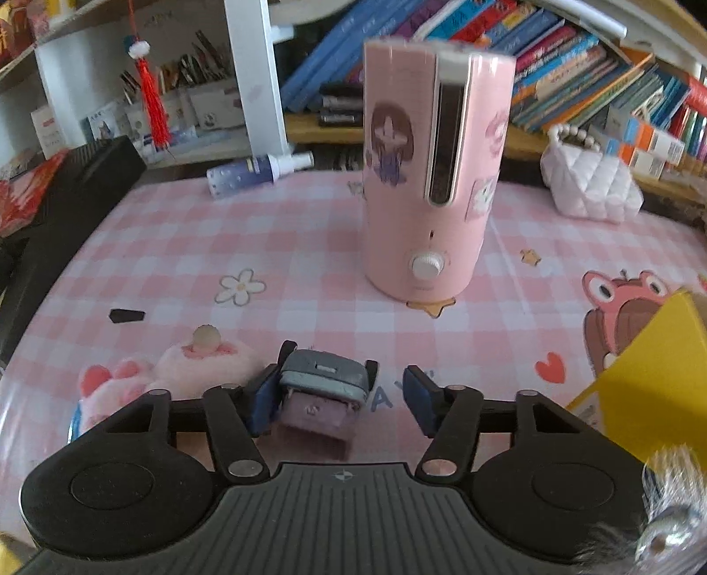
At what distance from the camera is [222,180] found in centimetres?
32.4

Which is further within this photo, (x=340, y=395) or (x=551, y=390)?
(x=551, y=390)

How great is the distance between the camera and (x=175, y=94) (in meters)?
0.45

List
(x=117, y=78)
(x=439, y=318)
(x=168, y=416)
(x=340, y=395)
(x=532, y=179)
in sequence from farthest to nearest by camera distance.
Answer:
1. (x=117, y=78)
2. (x=532, y=179)
3. (x=439, y=318)
4. (x=340, y=395)
5. (x=168, y=416)

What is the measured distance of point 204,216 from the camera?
0.32 m

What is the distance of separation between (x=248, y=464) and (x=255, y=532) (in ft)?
0.06

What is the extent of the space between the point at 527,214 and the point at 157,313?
36.2cm

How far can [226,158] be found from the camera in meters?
0.43

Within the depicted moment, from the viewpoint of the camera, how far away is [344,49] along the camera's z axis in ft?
1.08

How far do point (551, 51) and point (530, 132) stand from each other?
0.13 meters

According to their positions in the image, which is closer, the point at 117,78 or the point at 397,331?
the point at 397,331

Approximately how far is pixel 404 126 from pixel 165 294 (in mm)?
221

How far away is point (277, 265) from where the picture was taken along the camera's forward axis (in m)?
0.26

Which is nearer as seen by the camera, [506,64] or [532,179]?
[506,64]

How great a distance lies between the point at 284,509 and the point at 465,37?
456mm

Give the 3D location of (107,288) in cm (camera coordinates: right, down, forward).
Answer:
(-22.3, -0.6, 25.8)

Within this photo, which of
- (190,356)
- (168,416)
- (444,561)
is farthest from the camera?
(190,356)

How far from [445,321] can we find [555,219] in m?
0.20

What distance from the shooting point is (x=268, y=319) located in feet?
0.74

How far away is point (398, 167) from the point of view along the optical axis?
160mm

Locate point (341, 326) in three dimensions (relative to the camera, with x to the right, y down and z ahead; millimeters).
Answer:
(1, 21, 220)

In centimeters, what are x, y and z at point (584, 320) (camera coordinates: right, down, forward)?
(19.2, 2.1, 20.8)

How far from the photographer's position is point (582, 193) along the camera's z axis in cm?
26.1
